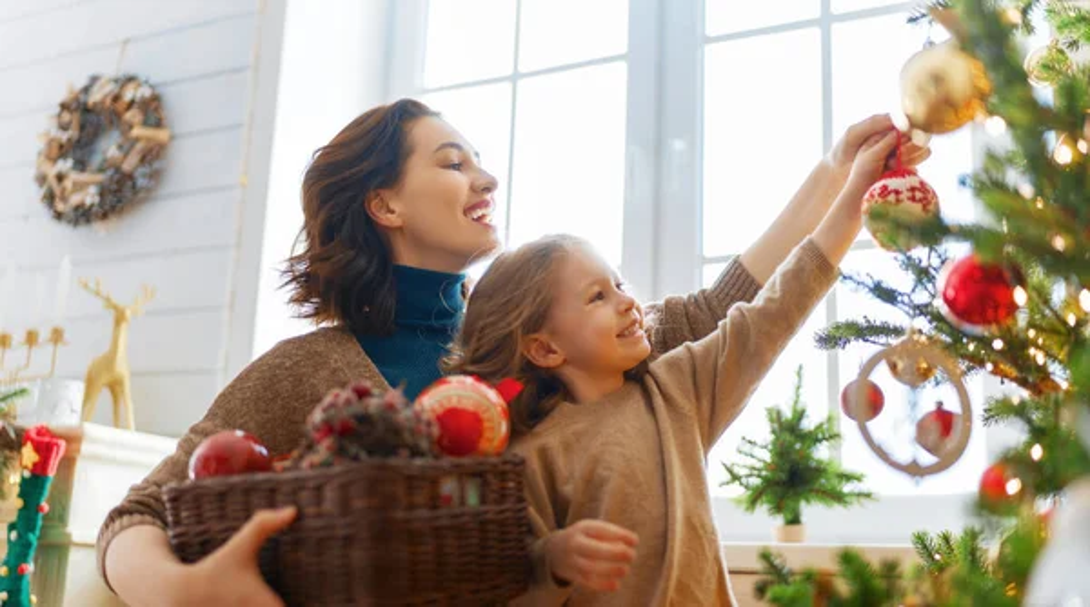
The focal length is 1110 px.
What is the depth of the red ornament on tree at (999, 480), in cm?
84.8
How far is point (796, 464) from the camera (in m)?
1.85
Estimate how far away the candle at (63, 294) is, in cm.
255.4
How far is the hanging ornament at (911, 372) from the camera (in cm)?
100.9
